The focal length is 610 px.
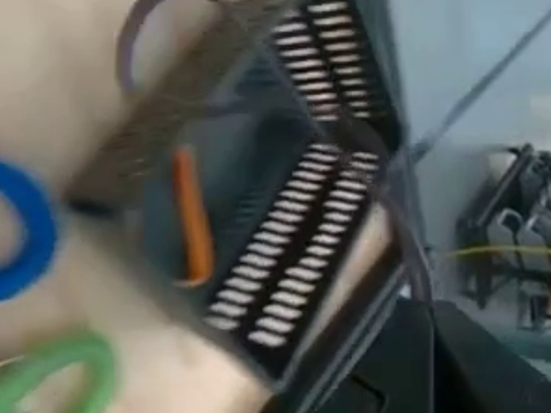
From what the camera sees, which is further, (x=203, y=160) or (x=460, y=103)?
(x=460, y=103)

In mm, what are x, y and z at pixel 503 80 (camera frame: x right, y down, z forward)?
(1139, -632, 2896)

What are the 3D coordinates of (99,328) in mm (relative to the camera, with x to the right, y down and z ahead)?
(-66, 47, 243)

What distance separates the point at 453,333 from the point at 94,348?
0.18 meters

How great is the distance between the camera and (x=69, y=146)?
0.23 m

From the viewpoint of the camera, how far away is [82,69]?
22.8 centimetres

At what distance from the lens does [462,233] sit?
102.85 inches

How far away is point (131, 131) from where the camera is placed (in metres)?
0.24

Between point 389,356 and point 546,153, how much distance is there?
3341 mm

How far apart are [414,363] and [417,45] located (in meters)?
2.25

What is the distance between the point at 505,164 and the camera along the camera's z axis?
3.06 meters

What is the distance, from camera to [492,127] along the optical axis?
2.88 meters

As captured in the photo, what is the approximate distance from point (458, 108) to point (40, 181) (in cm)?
250.7

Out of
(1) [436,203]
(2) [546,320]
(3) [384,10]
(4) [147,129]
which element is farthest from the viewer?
(2) [546,320]

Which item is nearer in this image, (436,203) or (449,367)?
(449,367)

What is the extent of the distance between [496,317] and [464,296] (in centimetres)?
21.6

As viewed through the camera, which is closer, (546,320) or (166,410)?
(166,410)

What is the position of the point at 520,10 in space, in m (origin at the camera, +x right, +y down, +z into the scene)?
(1.274, -1.029, 3.007)

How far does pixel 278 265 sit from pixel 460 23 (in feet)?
7.96

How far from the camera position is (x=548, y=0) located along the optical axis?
335.7 cm

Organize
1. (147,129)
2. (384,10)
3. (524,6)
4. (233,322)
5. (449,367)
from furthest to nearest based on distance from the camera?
(524,6), (384,10), (233,322), (147,129), (449,367)

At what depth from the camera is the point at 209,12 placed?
27.1 centimetres

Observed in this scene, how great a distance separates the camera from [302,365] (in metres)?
0.35
